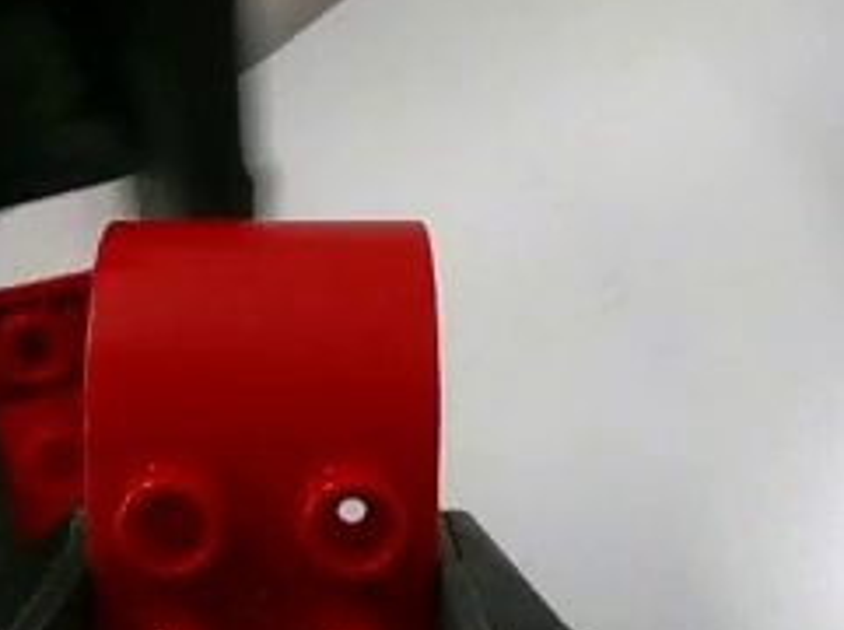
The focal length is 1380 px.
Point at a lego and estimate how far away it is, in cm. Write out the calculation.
Pixel: (260, 369)
Endpoints: (85, 521), (436, 521)
Span in pixels = 436 - 85 = 351 px
Real span: about 3.1 cm
Depth = focal length * real span / span in pixels = 1380 * 3.1 / 351 = 12.2 cm
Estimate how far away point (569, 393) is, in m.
0.55
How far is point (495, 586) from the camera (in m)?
0.12
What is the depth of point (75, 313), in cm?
19.3
